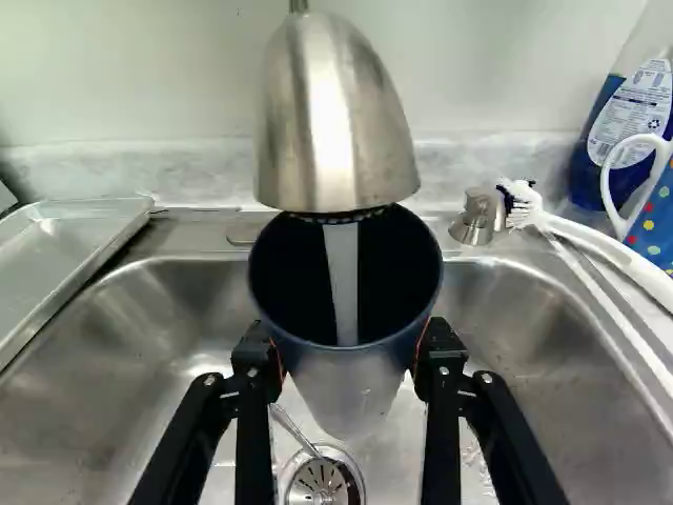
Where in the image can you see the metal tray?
(68, 247)

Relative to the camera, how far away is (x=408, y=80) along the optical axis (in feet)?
1.028

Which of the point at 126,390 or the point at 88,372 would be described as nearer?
the point at 88,372

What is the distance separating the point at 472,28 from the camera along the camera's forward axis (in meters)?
0.281

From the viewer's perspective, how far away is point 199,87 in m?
0.320

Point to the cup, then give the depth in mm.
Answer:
(408, 280), 134 mm

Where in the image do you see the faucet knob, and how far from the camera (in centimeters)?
[480, 214], 29.1 centimeters

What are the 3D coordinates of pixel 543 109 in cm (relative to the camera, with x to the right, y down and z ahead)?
(26.5, -20.4, 33.1)

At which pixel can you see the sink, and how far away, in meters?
(96,358), 0.269 meters

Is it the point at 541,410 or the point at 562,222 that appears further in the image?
the point at 562,222

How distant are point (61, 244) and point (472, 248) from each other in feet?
1.781

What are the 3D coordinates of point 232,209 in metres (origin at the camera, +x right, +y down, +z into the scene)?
(-0.176, -0.081, 0.392)

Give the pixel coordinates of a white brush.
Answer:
(572, 228)

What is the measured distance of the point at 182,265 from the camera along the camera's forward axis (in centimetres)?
31.3

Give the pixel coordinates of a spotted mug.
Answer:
(654,226)

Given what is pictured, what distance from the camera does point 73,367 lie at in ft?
0.814

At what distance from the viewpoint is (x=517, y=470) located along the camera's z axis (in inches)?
3.25

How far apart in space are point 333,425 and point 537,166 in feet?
1.381

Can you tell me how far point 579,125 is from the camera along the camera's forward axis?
0.340m

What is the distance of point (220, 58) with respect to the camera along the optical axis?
0.985 feet

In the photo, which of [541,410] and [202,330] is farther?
[202,330]

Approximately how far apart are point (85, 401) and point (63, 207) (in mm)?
304

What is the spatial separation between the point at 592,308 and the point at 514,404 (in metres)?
0.218
